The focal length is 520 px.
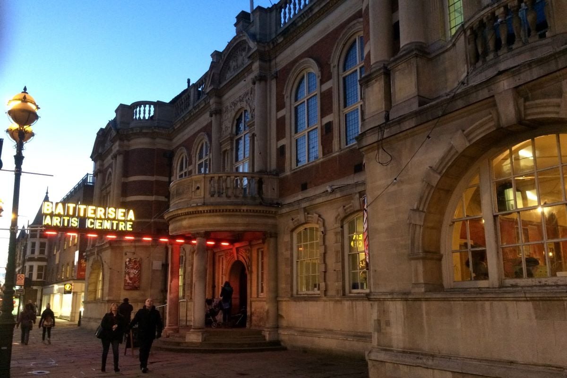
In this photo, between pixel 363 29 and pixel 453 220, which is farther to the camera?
pixel 363 29

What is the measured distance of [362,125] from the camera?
10859mm

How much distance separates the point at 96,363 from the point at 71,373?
1.91 metres

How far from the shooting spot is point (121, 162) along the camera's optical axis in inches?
1136

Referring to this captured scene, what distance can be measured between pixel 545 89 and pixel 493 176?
1.74 meters

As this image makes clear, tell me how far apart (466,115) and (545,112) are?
4.50 feet

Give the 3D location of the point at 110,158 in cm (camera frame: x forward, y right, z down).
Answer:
(3177, -1061, -190)

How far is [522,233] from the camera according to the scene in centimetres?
821

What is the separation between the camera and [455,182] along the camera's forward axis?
9.20 metres

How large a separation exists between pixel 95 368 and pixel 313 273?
6642 millimetres

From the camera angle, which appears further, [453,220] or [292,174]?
[292,174]

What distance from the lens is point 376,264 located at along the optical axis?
992 cm

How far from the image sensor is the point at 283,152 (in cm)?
1802

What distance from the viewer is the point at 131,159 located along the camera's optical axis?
2877 centimetres

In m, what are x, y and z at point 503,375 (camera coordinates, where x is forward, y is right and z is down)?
(7.45, 3.17, 2.68)

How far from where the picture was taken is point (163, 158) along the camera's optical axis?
92.8ft

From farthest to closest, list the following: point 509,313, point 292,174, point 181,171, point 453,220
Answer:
point 181,171, point 292,174, point 453,220, point 509,313

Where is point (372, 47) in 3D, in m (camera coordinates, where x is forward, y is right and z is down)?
(11.26, 1.93, -3.07)

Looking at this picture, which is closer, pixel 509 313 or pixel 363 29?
pixel 509 313

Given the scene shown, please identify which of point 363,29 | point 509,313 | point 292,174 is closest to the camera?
point 509,313

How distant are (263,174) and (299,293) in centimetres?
420

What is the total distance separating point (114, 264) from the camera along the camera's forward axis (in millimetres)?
27234

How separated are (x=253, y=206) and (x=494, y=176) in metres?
9.46
